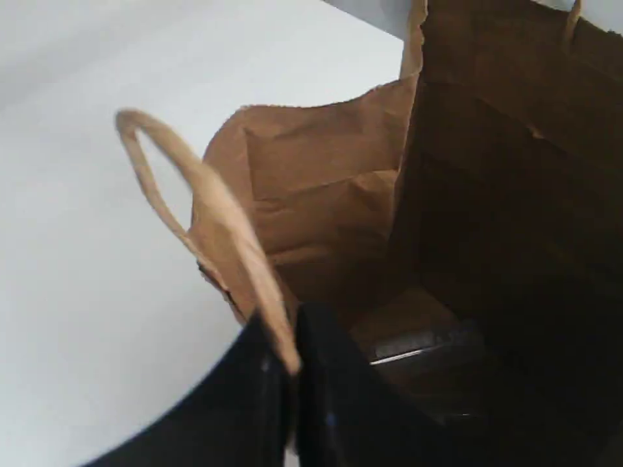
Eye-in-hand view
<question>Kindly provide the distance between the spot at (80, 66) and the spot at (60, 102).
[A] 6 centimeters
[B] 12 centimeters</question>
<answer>A</answer>
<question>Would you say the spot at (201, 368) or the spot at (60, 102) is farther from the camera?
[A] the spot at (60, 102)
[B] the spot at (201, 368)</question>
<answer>A</answer>
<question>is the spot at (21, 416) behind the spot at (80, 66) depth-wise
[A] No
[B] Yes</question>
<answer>A</answer>
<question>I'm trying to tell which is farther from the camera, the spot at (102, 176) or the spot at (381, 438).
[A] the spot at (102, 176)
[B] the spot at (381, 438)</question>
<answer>A</answer>
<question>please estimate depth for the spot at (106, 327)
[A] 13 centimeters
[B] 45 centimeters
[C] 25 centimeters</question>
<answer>B</answer>
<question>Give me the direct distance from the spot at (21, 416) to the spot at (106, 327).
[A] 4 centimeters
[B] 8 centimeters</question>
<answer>B</answer>
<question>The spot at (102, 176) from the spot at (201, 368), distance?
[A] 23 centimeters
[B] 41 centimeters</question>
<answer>A</answer>
